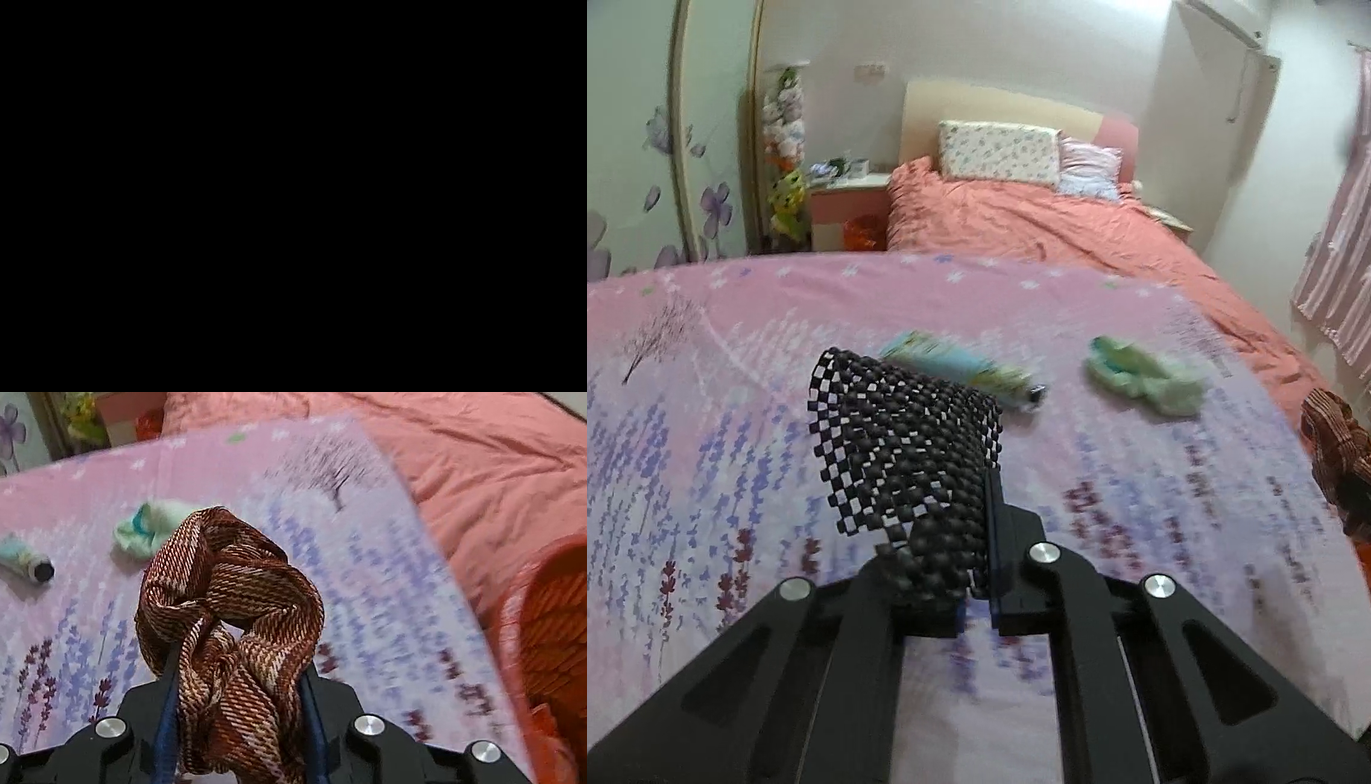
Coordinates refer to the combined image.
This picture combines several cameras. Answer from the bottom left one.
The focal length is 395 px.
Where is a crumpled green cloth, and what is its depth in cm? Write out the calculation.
Location: (146, 528)
Edge pixels: (124, 552), (176, 500)
Apparent span = √((176 − 124)² + (552 − 500)²) = 74 px
True span ≈ 5.7 cm
Depth = focal length × true span ÷ apparent span = 395 × 5.7 ÷ 74 = 30.4 cm
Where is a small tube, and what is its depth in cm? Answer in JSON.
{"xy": [21, 560], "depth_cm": 28.7}
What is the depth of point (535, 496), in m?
0.65
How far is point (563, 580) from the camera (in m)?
0.26
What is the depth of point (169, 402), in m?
1.42
